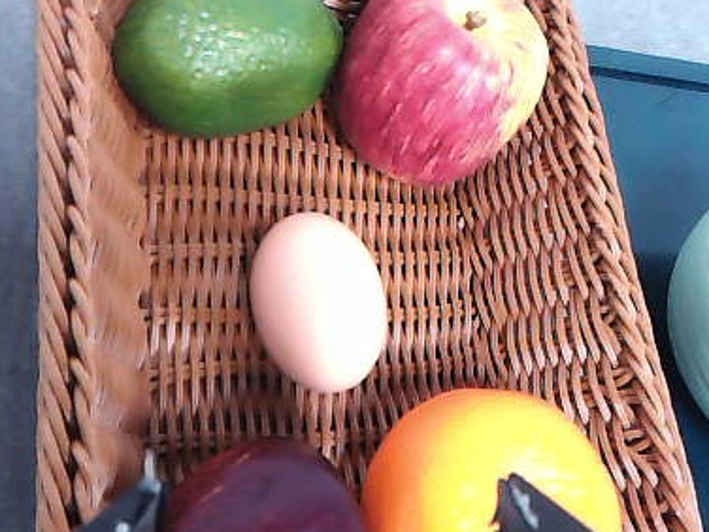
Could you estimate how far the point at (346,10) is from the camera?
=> 349 mm
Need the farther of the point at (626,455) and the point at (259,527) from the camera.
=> the point at (626,455)
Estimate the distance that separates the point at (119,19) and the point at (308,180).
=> 88 mm
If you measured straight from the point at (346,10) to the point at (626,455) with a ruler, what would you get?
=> 201 mm
